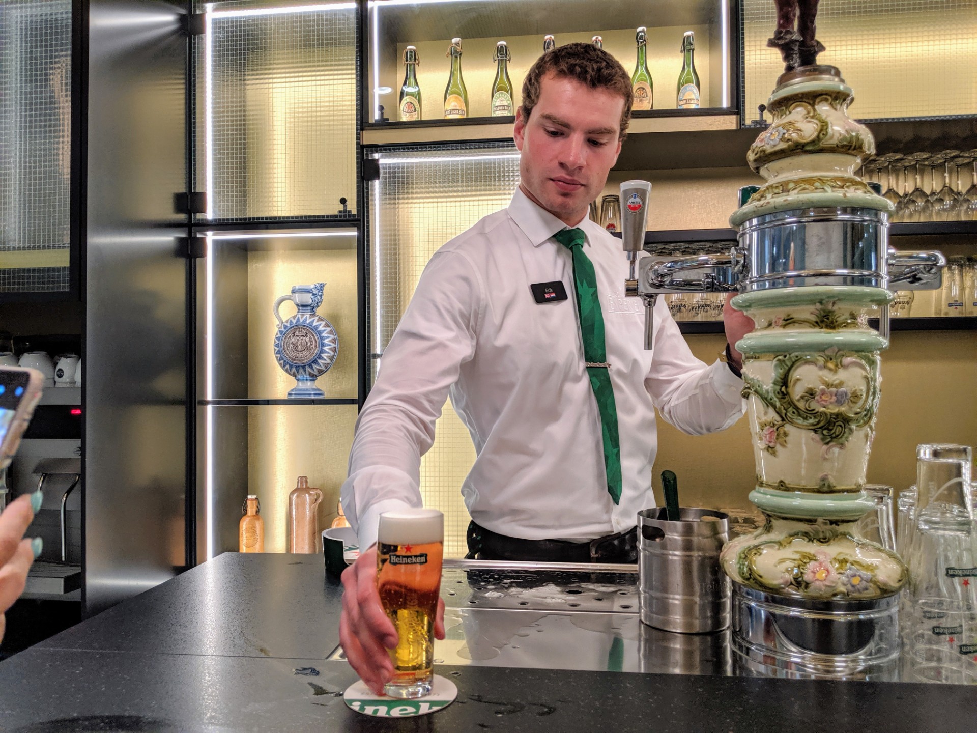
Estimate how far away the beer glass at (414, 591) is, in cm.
65.9
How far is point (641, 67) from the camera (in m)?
2.709
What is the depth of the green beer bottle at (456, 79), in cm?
284.0
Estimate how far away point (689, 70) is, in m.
2.715
